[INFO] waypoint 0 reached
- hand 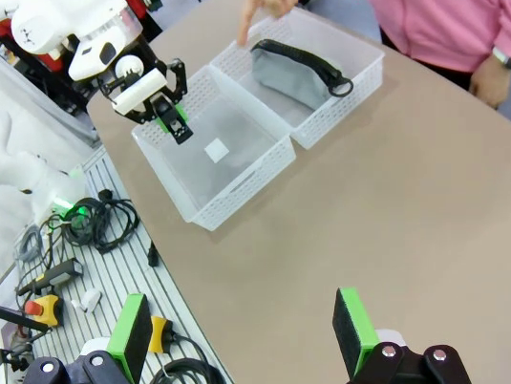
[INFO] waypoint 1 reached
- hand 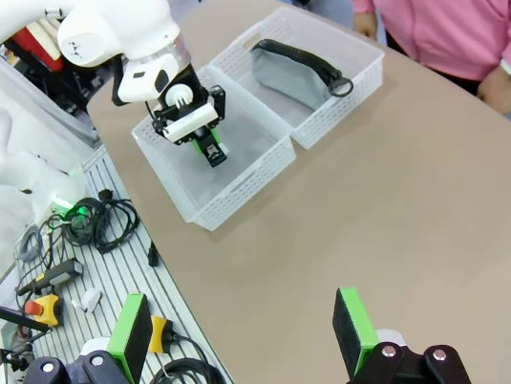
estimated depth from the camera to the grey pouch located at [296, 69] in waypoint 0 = 0.584 m
